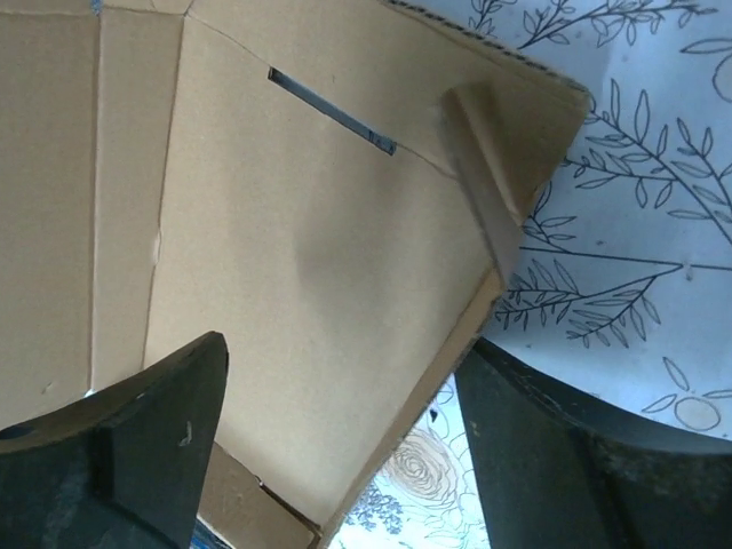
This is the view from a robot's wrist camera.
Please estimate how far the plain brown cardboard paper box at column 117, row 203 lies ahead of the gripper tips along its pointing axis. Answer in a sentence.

In the gripper's forward direction, the gap from the tips to the plain brown cardboard paper box measures 5.8 centimeters.

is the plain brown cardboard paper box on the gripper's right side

no

